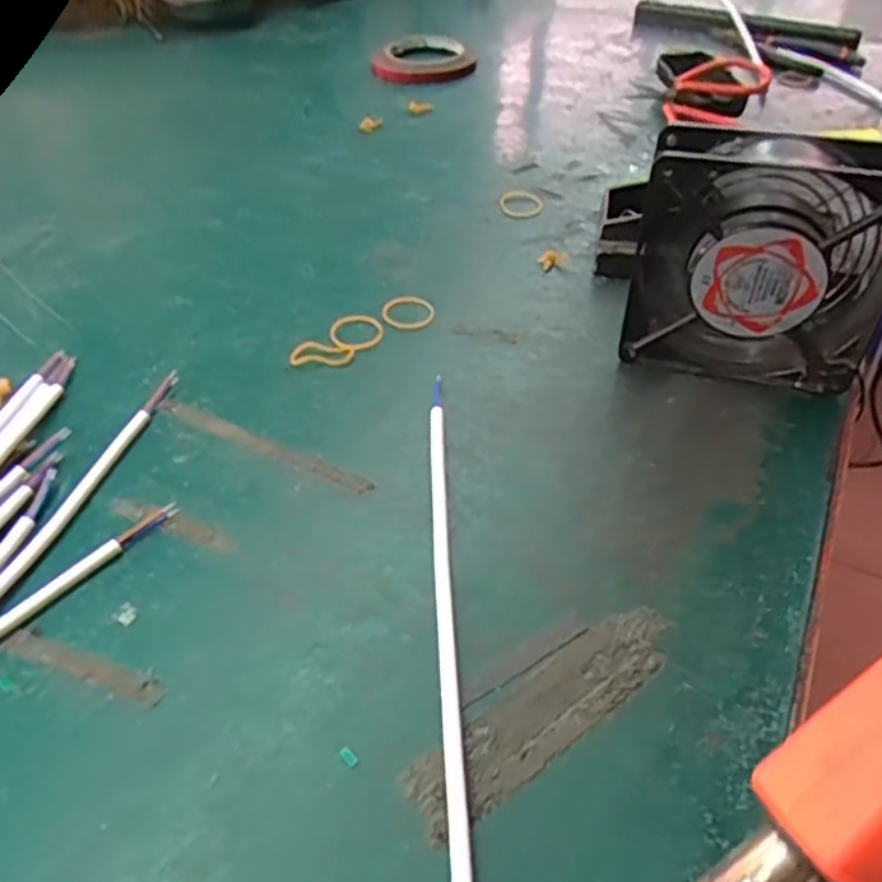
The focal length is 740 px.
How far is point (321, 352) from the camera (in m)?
0.419
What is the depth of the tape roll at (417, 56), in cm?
76.3
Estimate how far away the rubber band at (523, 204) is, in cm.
54.5
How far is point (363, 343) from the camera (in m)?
0.439
